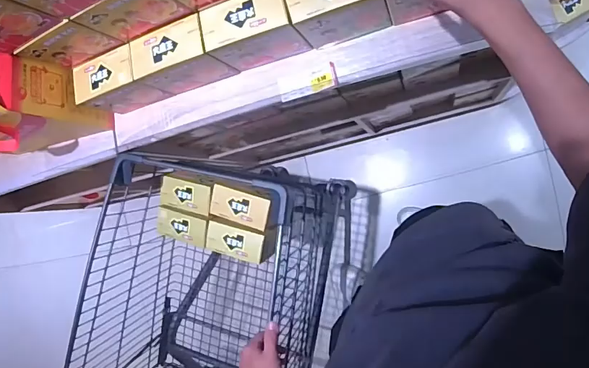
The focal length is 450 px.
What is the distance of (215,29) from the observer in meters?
0.587

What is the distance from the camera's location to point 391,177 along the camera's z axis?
1.520 metres

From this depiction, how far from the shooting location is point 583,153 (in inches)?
13.60

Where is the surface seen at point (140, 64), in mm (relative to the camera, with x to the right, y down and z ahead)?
(-231, -178, 622)

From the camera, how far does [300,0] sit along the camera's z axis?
55.7 cm

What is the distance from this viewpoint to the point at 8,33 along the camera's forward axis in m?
0.490

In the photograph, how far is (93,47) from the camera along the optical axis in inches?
24.28

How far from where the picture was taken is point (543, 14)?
0.573m

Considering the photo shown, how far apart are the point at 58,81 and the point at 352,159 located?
1002 mm

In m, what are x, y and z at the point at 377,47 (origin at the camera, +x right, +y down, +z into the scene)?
(0.131, -0.210, 0.659)

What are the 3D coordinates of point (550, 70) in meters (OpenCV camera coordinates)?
(0.237, -0.099, 0.349)

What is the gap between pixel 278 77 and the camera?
0.697 metres

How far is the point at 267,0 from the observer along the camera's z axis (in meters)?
0.565
